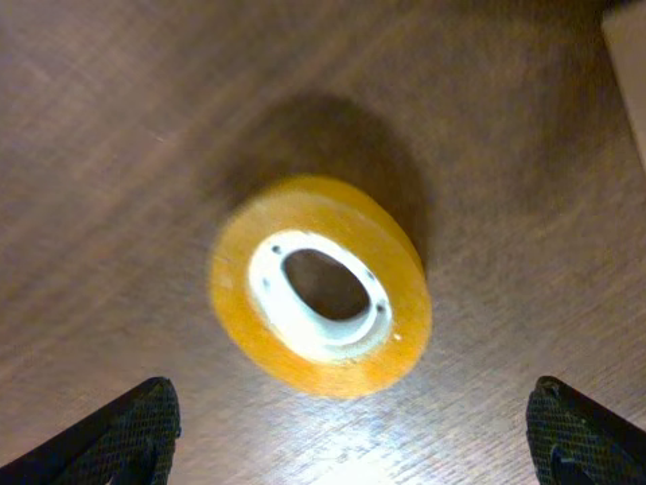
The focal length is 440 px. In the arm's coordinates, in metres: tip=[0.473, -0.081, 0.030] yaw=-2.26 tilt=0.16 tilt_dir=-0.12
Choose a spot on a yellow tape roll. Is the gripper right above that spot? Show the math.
Yellow tape roll: at (320, 284)
Going straight down, the gripper lands at: (361, 344)
Offset right in the image ≈ -0.014 m
Offset up in the image ≈ 0.011 m
Image right, in the arm's axes = (cos(yaw), sin(yaw)) = (cos(-2.26), sin(-2.26)) = (-0.636, -0.772)
Image up, in the arm's axes = (-sin(yaw), cos(yaw)) = (0.772, -0.636)
Move = offset right × image right + offset up × image up = -0.014 × (-0.636, -0.772) + 0.011 × (0.772, -0.636) = (0.017, 0.004) m
Target = tip + move = (0.473, -0.081) + (0.017, 0.004) = (0.490, -0.077) m
Distance to move = √(0.017² + 0.004²) = 0.017 m
Lined up (within 0.02 m)? 0.017 < 0.02, so yes
